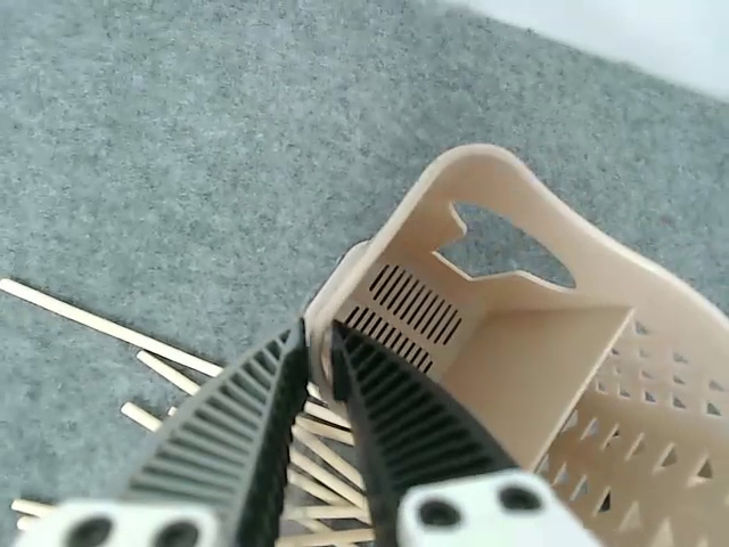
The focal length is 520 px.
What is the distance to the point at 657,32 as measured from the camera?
290 mm

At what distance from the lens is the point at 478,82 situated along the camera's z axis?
29.3cm

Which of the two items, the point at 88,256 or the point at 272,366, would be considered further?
the point at 88,256

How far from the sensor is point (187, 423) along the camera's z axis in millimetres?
92

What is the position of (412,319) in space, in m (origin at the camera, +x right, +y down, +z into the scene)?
(0.024, 0.021, 0.219)

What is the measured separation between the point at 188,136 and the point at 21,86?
78 mm

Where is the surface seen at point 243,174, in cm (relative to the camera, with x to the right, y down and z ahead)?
(-5.7, -4.8, 26.5)

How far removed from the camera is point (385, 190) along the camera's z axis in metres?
0.279

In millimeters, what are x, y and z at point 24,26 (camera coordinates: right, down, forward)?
(-158, -116, 247)

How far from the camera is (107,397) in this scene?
0.758 ft

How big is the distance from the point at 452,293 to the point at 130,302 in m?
0.148

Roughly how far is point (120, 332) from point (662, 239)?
290mm

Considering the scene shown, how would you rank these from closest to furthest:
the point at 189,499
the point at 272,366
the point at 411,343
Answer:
1. the point at 189,499
2. the point at 272,366
3. the point at 411,343

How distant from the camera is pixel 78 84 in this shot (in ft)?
0.827

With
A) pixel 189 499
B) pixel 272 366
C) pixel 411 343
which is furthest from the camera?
pixel 411 343

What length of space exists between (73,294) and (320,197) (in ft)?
0.414

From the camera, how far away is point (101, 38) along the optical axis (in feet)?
0.841

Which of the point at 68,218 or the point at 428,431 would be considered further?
the point at 68,218

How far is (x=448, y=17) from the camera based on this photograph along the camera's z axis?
0.950ft

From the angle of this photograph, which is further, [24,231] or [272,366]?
[24,231]

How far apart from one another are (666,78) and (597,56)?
0.132ft

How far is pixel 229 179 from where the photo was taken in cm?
26.4

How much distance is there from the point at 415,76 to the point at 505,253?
109 millimetres
